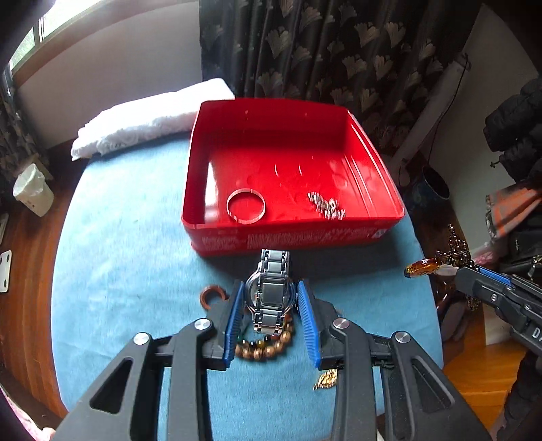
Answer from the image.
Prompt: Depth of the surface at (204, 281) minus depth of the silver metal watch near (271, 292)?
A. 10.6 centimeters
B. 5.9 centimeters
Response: A

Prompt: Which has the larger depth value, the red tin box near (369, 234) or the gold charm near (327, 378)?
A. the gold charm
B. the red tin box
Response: B

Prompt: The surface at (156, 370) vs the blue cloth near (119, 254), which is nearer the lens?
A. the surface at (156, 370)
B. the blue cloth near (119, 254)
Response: A

